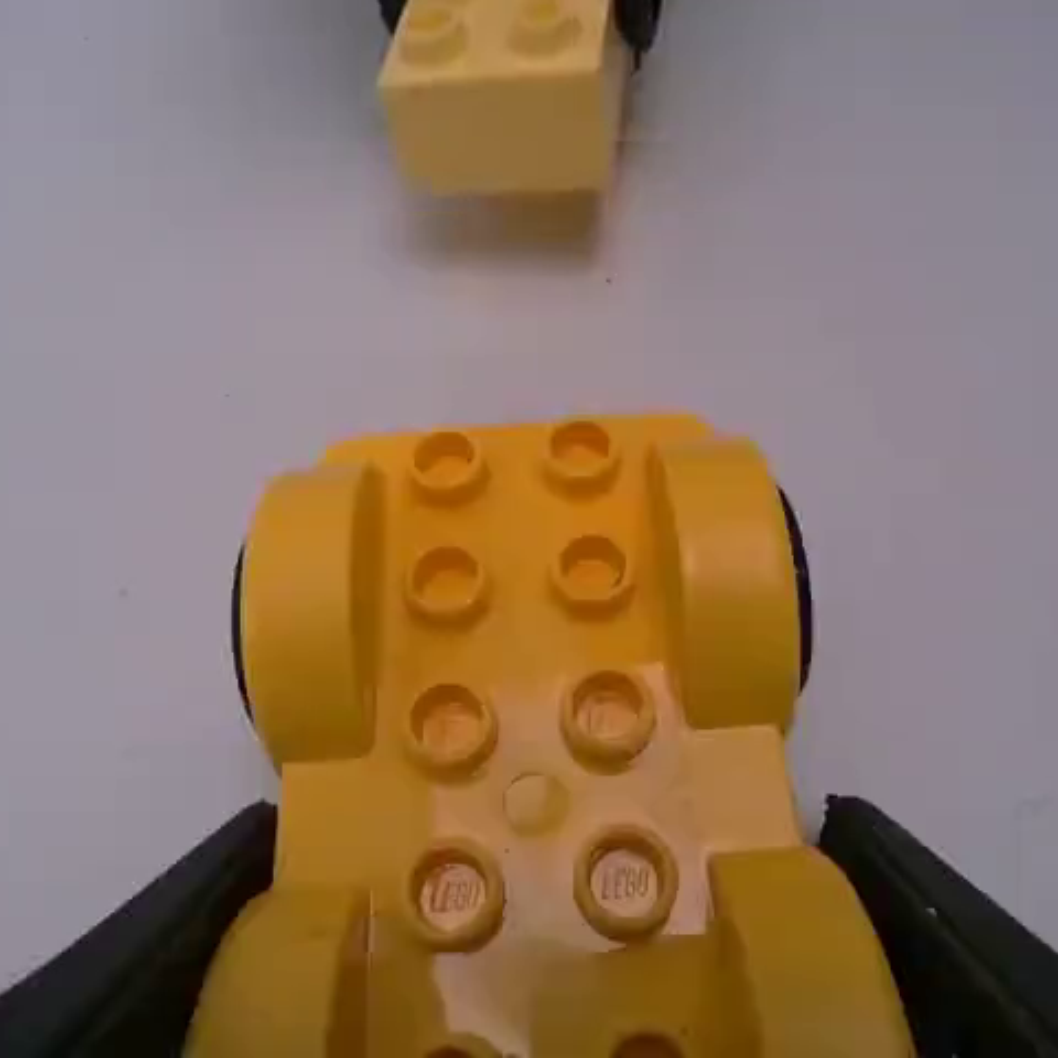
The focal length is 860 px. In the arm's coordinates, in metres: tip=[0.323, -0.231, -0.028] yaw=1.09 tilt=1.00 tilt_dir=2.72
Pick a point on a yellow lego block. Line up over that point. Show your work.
Yellow lego block: at (501, 89)
Where the gripper would land: (561, 849)
Offset right in the picture ≈ -0.004 m
Offset up in the picture ≈ 0.097 m
Picture right, in the arm's axes = (cos(yaw), sin(yaw)) = (cos(1.09), sin(1.09)) = (0.462, 0.887)
Picture up, in the arm's axes = (-sin(yaw), cos(yaw)) = (-0.887, 0.462)
Move = offset right × picture right + offset up × picture up = -0.004 × (0.462, 0.887) + 0.097 × (-0.887, 0.462) = (-0.088, 0.041) m
Goal = tip + move = (0.323, -0.231) + (-0.088, 0.041) = (0.235, -0.190) m
Length of the move = √((-0.088)² + 0.041²) = 0.097 m
Lined up already (within 0.02 m)? 0.097 ≥ 0.02, so no
